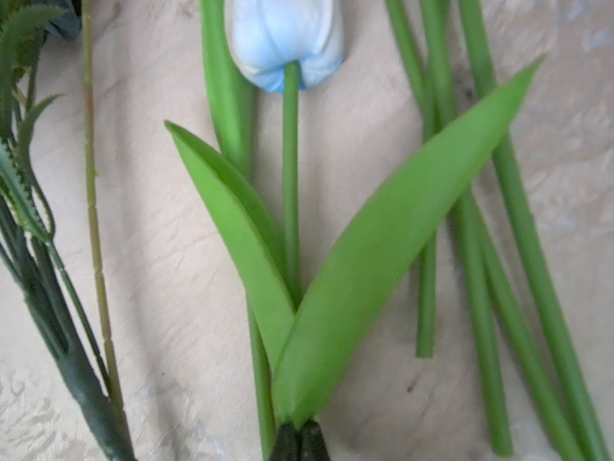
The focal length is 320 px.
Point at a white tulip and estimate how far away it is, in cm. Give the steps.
Position in the image: (285, 24)
Endpoints: (227, 36), (343, 36)
Apparent size = 343 - 227 = 116 px
Real size ≈ 3.6 cm
Distance from the camera = focal length × real size / apparent size = 320 × 3.6 / 116 = 9.9 cm
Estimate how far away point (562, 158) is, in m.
0.09
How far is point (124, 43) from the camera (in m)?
0.16
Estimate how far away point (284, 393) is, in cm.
8.8
